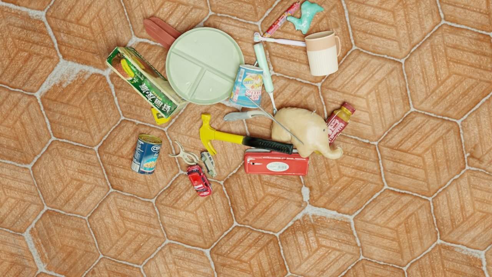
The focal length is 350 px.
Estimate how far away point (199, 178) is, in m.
1.10
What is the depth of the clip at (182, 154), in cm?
113.2
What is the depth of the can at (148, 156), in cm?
111.8
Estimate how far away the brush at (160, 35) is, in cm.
103.6
